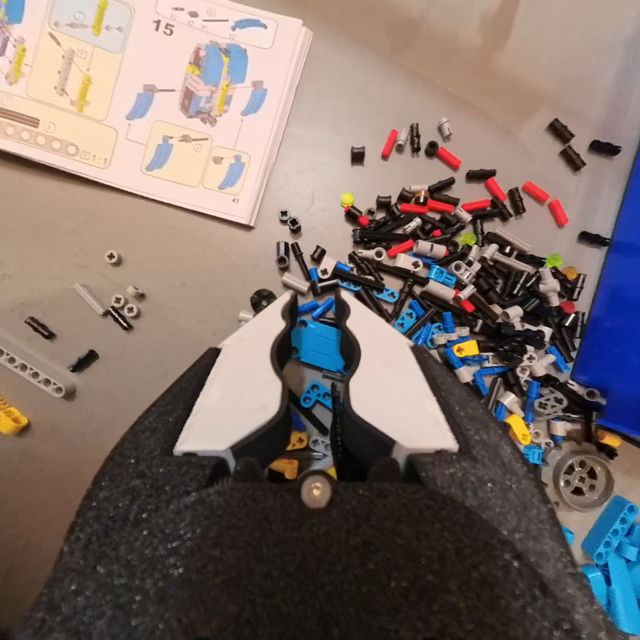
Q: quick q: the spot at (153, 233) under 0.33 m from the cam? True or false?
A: true
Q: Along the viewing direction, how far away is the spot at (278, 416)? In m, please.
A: 0.070 m
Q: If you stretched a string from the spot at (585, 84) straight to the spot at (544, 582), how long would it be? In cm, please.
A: 25.6 cm
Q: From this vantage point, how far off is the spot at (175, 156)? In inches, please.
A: 6.3 in
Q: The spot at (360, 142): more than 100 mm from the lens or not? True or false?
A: true
